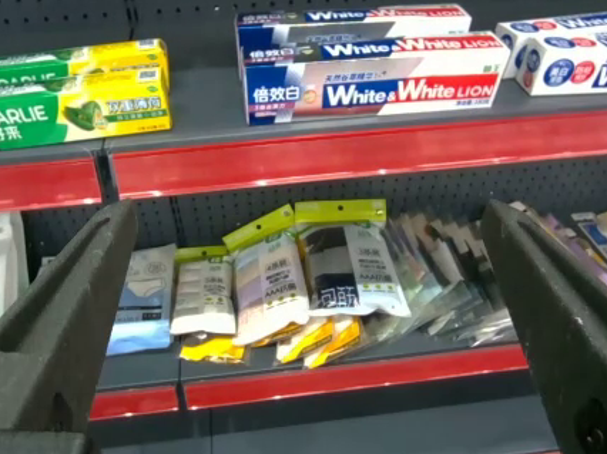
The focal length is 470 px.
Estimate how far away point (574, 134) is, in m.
0.430
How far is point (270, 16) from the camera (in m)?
0.458
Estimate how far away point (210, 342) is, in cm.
71.6
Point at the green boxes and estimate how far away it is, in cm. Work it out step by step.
Position in the image: (60, 113)
Edges: (48, 81), (55, 142)
Apparent size = sqrt((55 - 48)^2 + (142 - 81)^2) = 61 px
Real size ≈ 5.0 cm
Distance from the camera = focal length * real size / apparent size = 470 * 5.0 / 61 = 38.5 cm
